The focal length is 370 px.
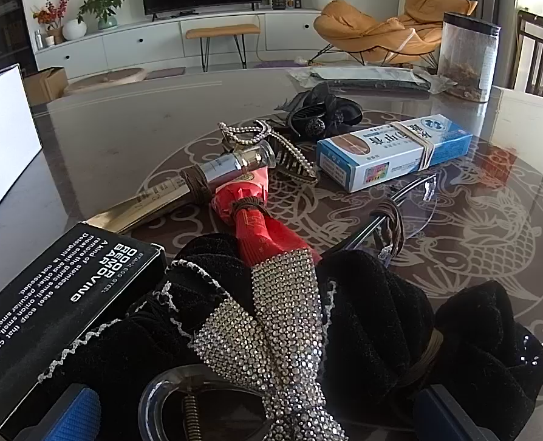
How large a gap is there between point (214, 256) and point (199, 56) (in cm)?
275.1

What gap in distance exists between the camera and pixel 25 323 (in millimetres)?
122

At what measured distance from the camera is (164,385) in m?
0.097

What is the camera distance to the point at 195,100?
1.246 feet

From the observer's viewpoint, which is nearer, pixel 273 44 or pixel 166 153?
pixel 166 153

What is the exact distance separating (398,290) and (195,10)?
298.8 cm

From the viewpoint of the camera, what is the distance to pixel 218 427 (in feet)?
0.361

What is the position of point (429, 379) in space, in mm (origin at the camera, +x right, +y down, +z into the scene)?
(56, 53, 112)

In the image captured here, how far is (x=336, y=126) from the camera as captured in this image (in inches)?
11.57

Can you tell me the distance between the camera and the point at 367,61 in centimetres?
180.1

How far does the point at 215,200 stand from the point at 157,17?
9.537 feet

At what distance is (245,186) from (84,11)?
3.041 m

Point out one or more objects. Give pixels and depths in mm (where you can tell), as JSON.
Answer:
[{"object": "gold tube", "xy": [154, 205], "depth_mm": 197}, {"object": "dark table", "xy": [537, 199], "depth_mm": 245}, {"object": "flat packet", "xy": [361, 78], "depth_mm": 425}, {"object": "blue-white box", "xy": [391, 150], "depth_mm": 232}, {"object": "clear jar", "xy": [467, 56]}, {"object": "black hair ornament", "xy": [324, 111], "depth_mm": 294}]

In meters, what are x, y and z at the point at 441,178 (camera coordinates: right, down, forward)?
(0.124, -0.034, 0.252)

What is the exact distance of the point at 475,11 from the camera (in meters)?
1.984

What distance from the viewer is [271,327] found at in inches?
3.77

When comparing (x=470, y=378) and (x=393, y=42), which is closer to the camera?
(x=470, y=378)

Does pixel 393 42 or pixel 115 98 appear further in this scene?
pixel 393 42
